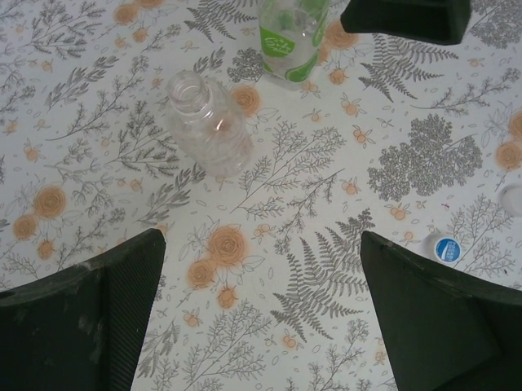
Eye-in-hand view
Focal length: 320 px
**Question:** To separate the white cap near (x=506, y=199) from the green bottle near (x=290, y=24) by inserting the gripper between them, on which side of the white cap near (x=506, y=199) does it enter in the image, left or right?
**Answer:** Left

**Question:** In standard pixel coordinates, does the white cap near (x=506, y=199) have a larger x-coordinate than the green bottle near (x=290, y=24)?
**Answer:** Yes

